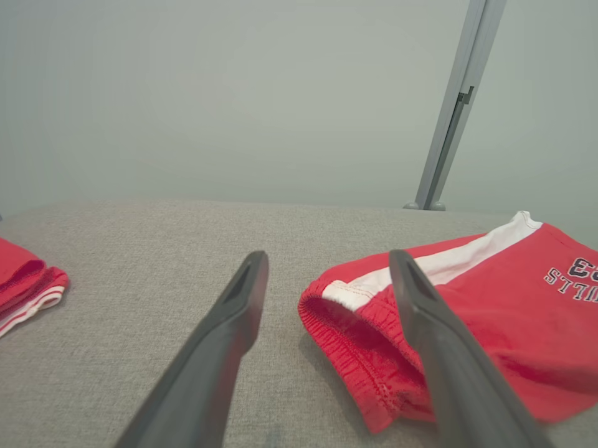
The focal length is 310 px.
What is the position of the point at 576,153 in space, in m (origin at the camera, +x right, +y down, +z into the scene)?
(0.661, -0.172, 0.646)

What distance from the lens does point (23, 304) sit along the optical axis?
228 mm

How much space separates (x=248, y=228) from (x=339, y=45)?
0.41 meters

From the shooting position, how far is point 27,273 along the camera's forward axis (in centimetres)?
23.4

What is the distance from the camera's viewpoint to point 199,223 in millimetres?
354

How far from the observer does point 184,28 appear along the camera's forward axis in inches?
21.56

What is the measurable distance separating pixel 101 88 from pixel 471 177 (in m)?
0.79

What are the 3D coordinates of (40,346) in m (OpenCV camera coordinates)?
(-0.165, 0.079, 0.206)

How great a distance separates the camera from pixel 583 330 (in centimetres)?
17.2

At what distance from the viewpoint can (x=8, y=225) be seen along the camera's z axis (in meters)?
0.36

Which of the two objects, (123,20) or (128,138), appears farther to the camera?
(128,138)

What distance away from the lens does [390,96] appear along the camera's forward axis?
598 millimetres

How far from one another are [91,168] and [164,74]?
0.26m

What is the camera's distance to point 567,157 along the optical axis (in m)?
0.65

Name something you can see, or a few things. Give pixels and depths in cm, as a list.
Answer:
- shorts [516,324]: 17.0 cm

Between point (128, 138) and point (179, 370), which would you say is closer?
point (179, 370)

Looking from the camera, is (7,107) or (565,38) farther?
(7,107)

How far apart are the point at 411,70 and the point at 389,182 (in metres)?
0.23
